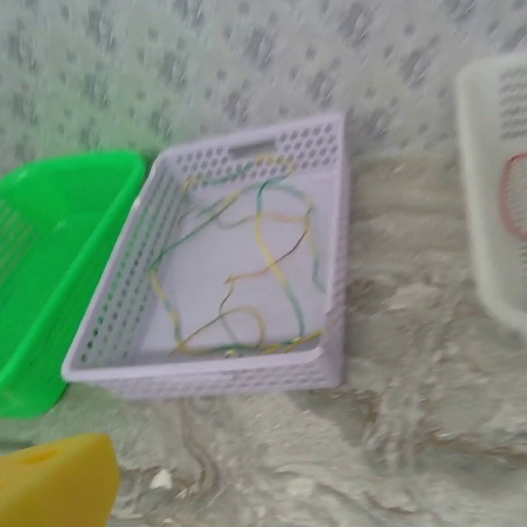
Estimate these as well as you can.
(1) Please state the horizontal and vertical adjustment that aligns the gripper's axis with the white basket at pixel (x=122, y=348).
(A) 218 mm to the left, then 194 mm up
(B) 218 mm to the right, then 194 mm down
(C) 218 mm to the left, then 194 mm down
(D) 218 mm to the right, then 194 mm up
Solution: (C)
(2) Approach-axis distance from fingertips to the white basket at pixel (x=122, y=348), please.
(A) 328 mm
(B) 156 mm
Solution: (A)
